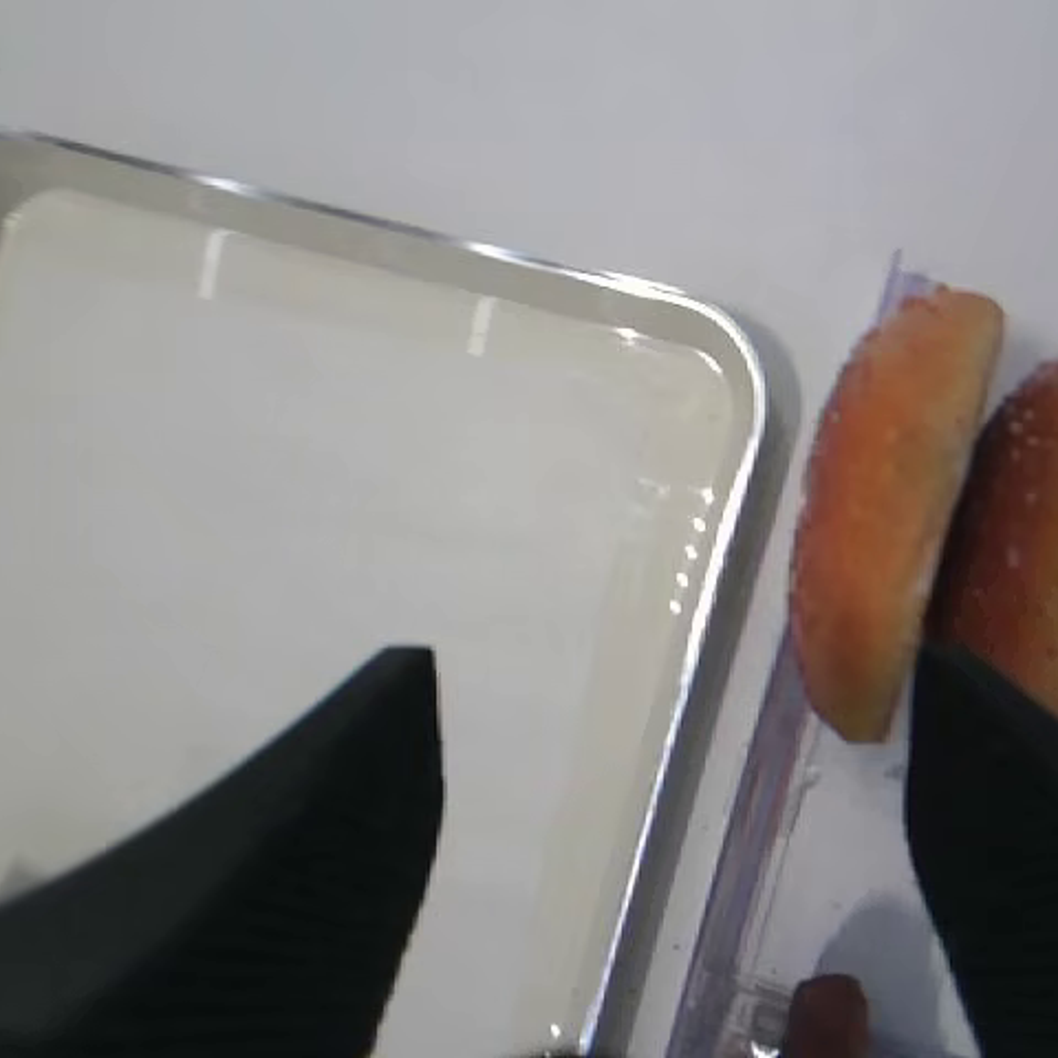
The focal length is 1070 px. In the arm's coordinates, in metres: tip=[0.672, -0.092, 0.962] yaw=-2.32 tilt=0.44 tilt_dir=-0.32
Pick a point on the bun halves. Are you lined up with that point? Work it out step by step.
Bun halves: pixel (1001, 541)
Where the gripper would land: (789, 603)
Error right in the image ~ 0.045 m
Error up in the image ~ 0.019 m
Image right, in the arm's axes = (cos(yaw), sin(yaw)) = (cos(-2.32), sin(-2.32)) = (-0.681, -0.732)
Image up, in the arm's axes = (-sin(yaw), cos(yaw)) = (0.732, -0.681)
Move = error right * image right + error up * image up = 0.045 * (-0.681, -0.732) + 0.019 * (0.732, -0.681) = (-0.017, -0.046) m
Target = tip + move = (0.672, -0.092) + (-0.017, -0.046) = (0.655, -0.138) m
Distance to move = sqrt((-0.017)**2 + (-0.046)**2) = 0.049 m
Lined up (within 0.02 m)? 0.049 >= 0.02, so no
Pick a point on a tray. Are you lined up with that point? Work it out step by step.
Tray: pixel (726, 508)
Where the gripper would land: (789, 603)
Error right in the image ~ -0.018 m
Error up in the image ~ 0.025 m
Image right, in the arm's axes = (cos(yaw), sin(yaw)) = (cos(-2.32), sin(-2.32)) = (-0.681, -0.732)
Image up, in the arm's axes = (-sin(yaw), cos(yaw)) = (0.732, -0.681)
Move = error right * image right + error up * image up = -0.018 * (-0.681, -0.732) + 0.025 * (0.732, -0.681) = (0.031, -0.004) m
Target = tip + move = (0.672, -0.092) + (0.031, -0.004) = (0.703, -0.096) m
Distance to move = sqrt(0.031**2 + (-0.004)**2) = 0.031 m
Lined up (within 0.02 m)? 0.031 >= 0.02, so no
